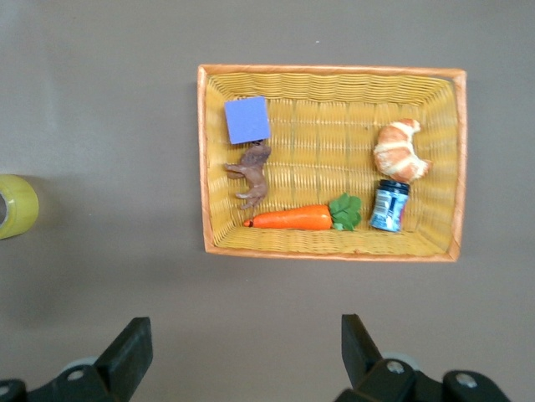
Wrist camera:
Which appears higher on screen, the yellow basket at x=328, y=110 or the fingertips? the yellow basket at x=328, y=110
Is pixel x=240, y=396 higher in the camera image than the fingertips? no
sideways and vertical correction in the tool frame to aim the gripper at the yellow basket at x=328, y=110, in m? right 0.110, up 0.165
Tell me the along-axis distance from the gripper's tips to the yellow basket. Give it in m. 0.384
